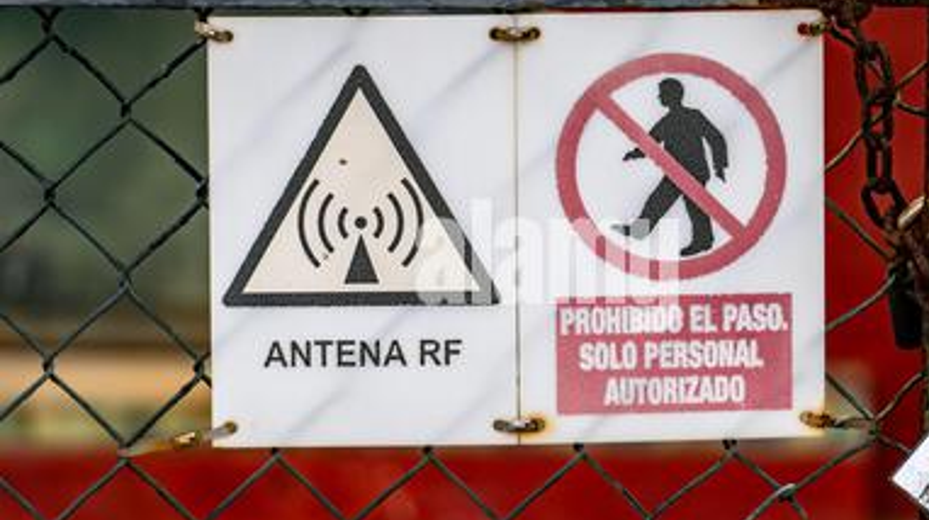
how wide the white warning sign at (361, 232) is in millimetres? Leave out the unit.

145

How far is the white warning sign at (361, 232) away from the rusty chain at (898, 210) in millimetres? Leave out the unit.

263

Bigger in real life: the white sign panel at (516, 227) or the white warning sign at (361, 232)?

white sign panel

